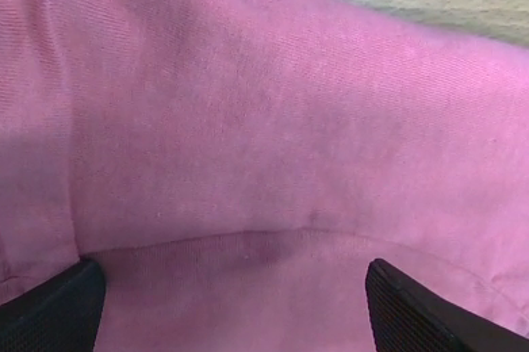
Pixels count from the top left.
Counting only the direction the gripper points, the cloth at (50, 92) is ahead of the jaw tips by 1.7 cm.
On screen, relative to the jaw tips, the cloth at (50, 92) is higher.
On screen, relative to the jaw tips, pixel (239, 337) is lower.
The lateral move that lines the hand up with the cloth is 4.1 cm to the left.
